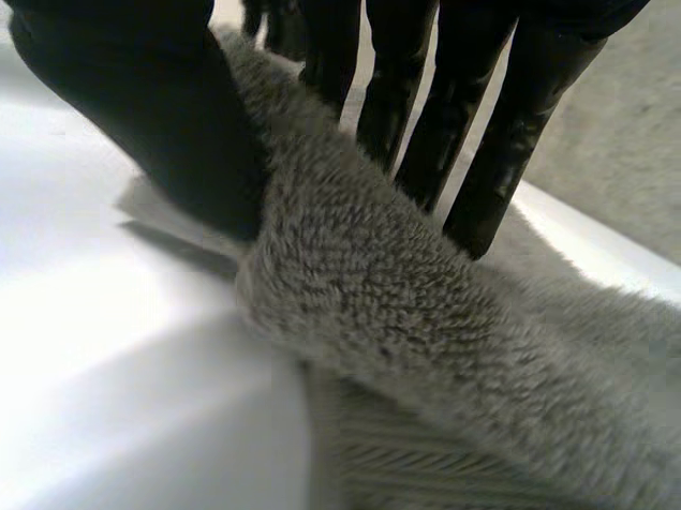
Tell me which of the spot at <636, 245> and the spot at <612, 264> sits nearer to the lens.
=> The spot at <612, 264>
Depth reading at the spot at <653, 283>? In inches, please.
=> About 18.0 inches
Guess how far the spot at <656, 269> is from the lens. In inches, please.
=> About 20.0 inches
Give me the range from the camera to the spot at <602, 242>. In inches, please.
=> About 20.8 inches
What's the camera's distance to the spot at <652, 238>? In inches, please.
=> About 22.3 inches
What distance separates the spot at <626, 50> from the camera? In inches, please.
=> About 21.5 inches
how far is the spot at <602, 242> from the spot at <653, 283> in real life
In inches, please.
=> About 3.4 inches
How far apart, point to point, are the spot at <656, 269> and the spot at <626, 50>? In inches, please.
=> About 11.3 inches
